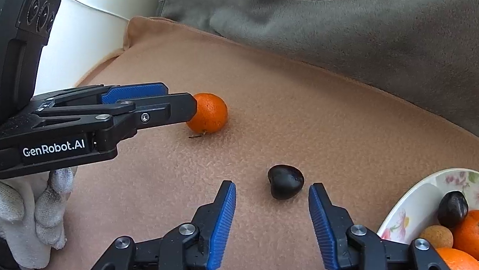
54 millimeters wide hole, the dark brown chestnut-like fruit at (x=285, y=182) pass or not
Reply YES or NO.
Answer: YES
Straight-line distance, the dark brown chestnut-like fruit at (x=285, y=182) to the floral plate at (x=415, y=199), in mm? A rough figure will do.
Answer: Roughly 88 millimeters
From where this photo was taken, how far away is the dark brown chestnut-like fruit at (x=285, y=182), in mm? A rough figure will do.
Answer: Roughly 141 millimeters
